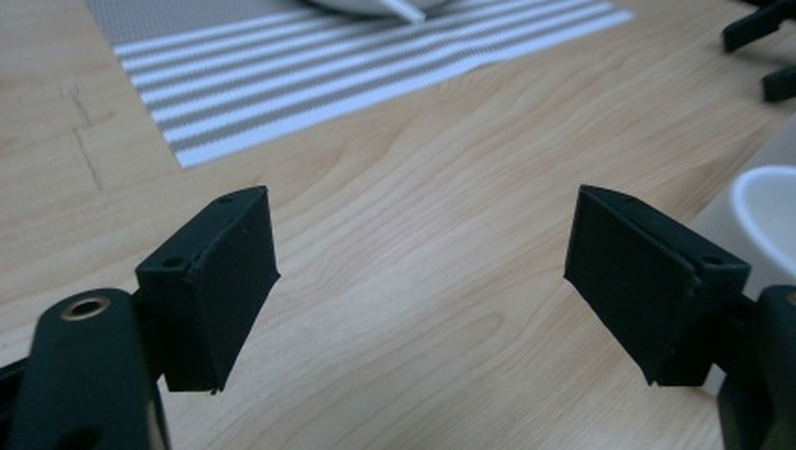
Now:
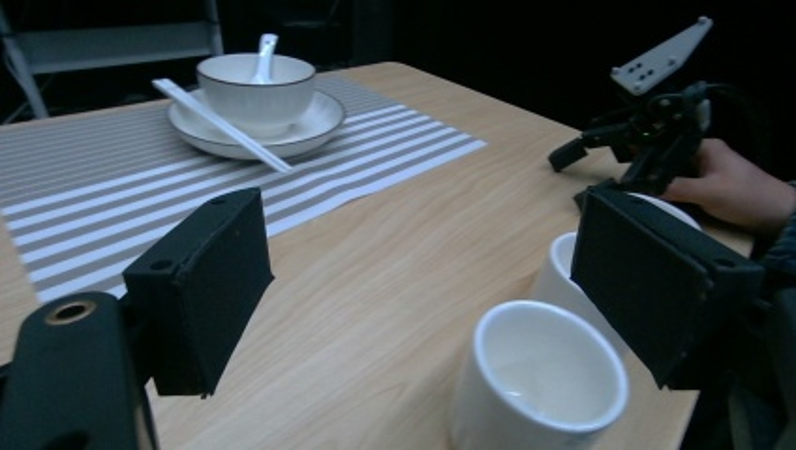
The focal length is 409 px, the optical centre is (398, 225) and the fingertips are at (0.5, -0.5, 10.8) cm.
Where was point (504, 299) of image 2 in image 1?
[674, 190]
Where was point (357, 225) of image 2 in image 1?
[493, 93]
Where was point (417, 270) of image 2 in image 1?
[569, 147]
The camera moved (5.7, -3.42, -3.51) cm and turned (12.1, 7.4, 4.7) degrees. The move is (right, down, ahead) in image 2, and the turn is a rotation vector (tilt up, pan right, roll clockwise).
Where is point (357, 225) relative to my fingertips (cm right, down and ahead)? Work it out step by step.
Match in image 1: (493, 93)
Lens distortion: small
With the camera's turn undone = (493, 93) rotated by (-12.1, -7.4, -4.7) degrees = (429, 180)
Disparity in x = 429 − 357 = 72 px
Pixels from centre = 429 − 398 = 31 px
Depth = (focal length × move right − pixels from centre × move ahead) / disparity = (409 × 5.7 − 31 × (-3.51)) / 72 = (2331.3 − (-108.81)) / 72 = 2440.11 / 72 = 33.9 cm
Right of the camera = (x − centre x) × depth / focal length = (357 − 398) × 33.9 / 409 = -3.4 cm
Down from the camera = (y − centre y) × depth / focal length = (225 − 225) × 33.9 / 409 = 0.0 cm
Offset = (right, down, depth) − fingertips = (-3.4, 0.0, 33.9) − (0.5, -0.5, 10.8) = (-3.9, 0.5, 23.1) cm
Would the fingertips close on that exact spot? no
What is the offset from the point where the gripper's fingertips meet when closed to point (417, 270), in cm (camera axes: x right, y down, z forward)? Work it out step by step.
Match in image 1: (569, 147)
Lens distortion: small
With the camera's turn undone = (569, 147) rotated by (-12.1, -7.4, -4.7) degrees = (504, 225)
Disparity in x = 504 − 417 = 87 px
Pixels from centre = 504 − 398 = 106 px
Depth = (focal length × move right − pixels from centre × move ahead) / disparity = (409 × 5.7 − 106 × (-3.51)) / 87 = (2331.3 − (-372.06)) / 87 = 2703.36 / 87 = 31.1 cm
Right of the camera = (x − centre x) × depth / focal length = (417 − 398) × 31.1 / 409 = 1.4 cm
Down from the camera = (y − centre y) × depth / focal length = (270 − 225) × 31.1 / 409 = 3.4 cm
Offset = (right, down, depth) − fingertips = (1.4, 3.4, 31.1) − (0.5, -0.5, 10.8) = (0.9, 3.9, 20.3) cm
Would the fingertips close on that exact spot? no
